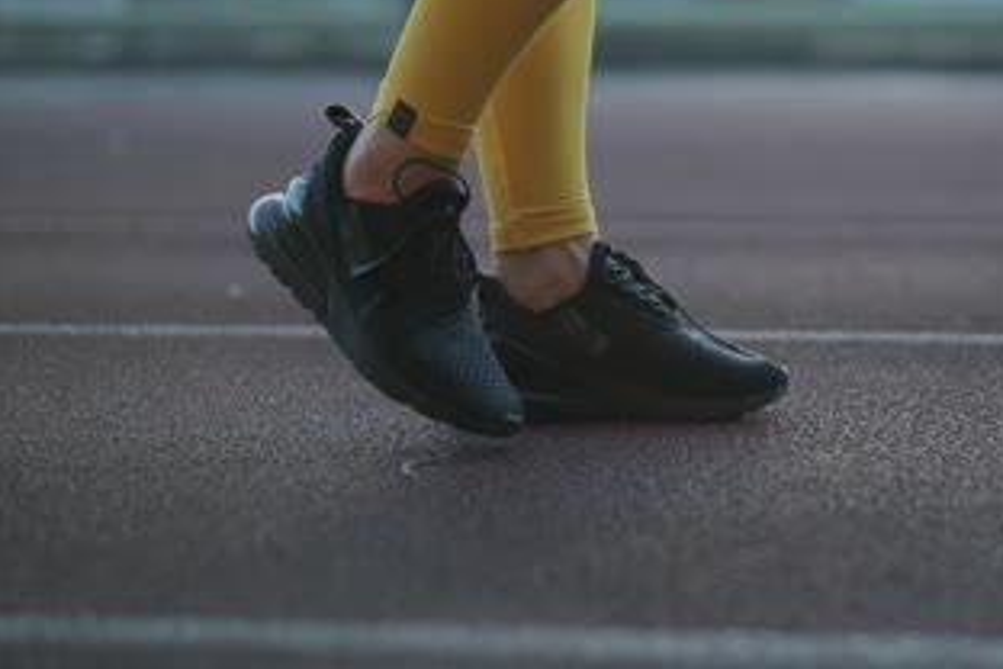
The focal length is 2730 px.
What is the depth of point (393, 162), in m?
2.151
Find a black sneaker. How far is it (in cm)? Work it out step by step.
Pixel: (390, 287)
Endpoints: (300, 178), (506, 435)
Apparent span = sqrt((506 - 300)^2 + (435 - 178)^2) = 329 px
Real span: about 26.0 cm
Distance from the camera = focal length * real span / apparent span = 2730 * 26.0 / 329 = 215.7 cm
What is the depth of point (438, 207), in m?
2.155
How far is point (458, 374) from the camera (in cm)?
214.6
